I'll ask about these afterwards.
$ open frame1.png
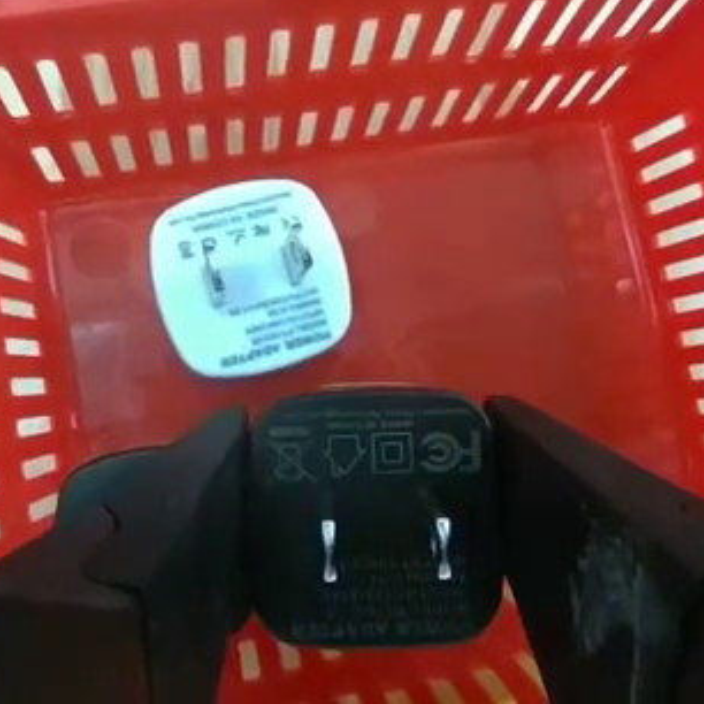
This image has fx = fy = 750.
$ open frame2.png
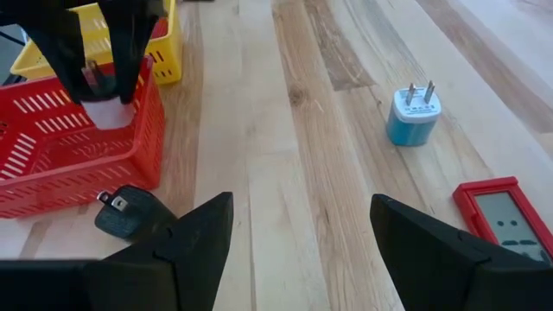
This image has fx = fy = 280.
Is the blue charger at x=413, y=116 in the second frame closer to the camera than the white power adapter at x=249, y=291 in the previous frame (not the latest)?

No

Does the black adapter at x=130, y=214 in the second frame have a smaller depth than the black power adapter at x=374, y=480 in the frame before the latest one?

No

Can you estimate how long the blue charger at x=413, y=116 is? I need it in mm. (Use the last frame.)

45 mm

